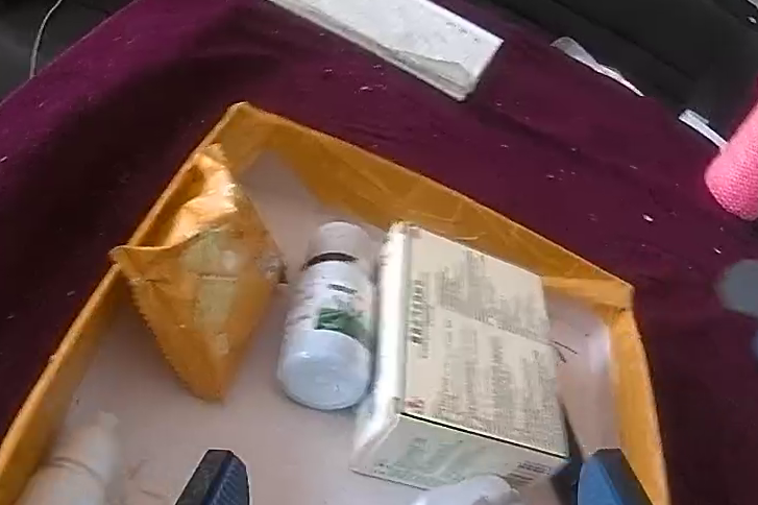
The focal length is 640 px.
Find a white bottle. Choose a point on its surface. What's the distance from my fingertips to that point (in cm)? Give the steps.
Where the fingertips would meet: at (405, 467), depth ≈ 13.1 cm
White bottle: at (320, 369), depth ≈ 22.1 cm
Forward = object depth - fingertip depth = 22.1 - 13.1 = 9.0 cm
Right of the fingertips ≈ -3.0 cm
Down from the fingertips ≈ -1.1 cm
Total distance = sqrt(forward^2 + right^2 + down^2) = sqrt(9.0^2 + (-3.0)^2 + (-1.1)^2) = 9.6 cm
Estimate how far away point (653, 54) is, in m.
1.44
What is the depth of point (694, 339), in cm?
40.5
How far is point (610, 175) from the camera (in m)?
0.51
